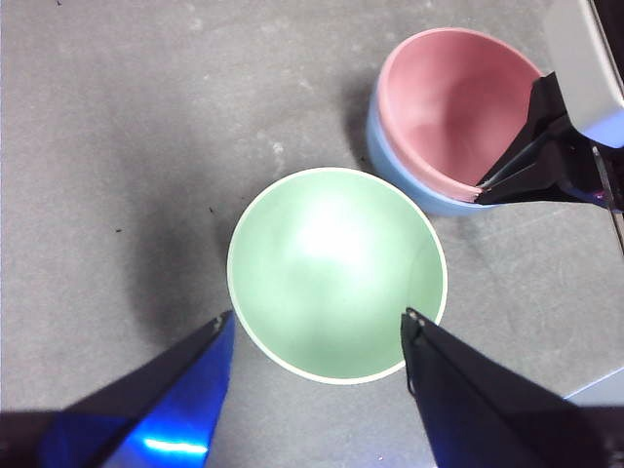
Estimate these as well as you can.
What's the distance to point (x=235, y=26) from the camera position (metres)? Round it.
~0.45m
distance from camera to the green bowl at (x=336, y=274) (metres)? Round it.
~0.37m
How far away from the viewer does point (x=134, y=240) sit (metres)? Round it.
~0.36m
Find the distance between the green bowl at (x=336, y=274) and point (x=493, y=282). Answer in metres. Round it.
~0.14m
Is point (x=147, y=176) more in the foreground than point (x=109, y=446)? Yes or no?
no
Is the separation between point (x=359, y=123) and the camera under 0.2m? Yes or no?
no
